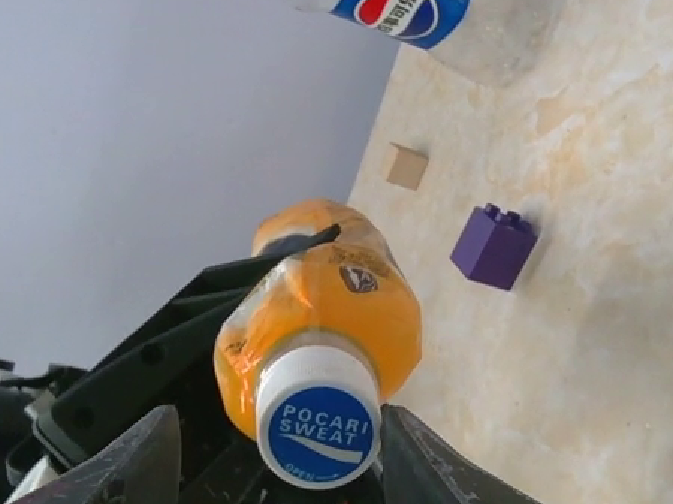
<question>If a horizontal line swept down the image from its top edge, which would it touch first, the purple cube at x=495, y=243 or the bottle at x=319, y=343? Answer in JSON.</question>
<answer>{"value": "the purple cube"}</answer>
<question>If the rule is 'grab the bottle at x=319, y=343 unless it is closer to the camera than the purple cube at x=495, y=243', should the bottle at x=319, y=343 be grabbed? Answer in JSON.</question>
<answer>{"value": "no"}</answer>
<question>If the bottle at x=319, y=343 had been mistakenly moved to exactly where the purple cube at x=495, y=243 is, which way would it need to go back in the image, right or left? Answer in JSON.</question>
<answer>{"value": "left"}</answer>
<question>A cursor meant for the bottle at x=319, y=343 was placed on the purple cube at x=495, y=243 by mistake. Which direction, as seen in this photo, corrects it: right or left? Answer in JSON.</question>
<answer>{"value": "left"}</answer>
<question>A gripper starting at the camera moves straight at a fixed speed. Which of the bottle at x=319, y=343 or the purple cube at x=495, y=243 takes less time to reach? Answer in JSON.</question>
<answer>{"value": "the bottle"}</answer>
<question>Which of the purple cube at x=495, y=243 or the bottle at x=319, y=343 sits with a smaller gap to the image's lower border? Answer in JSON.</question>
<answer>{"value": "the bottle"}</answer>
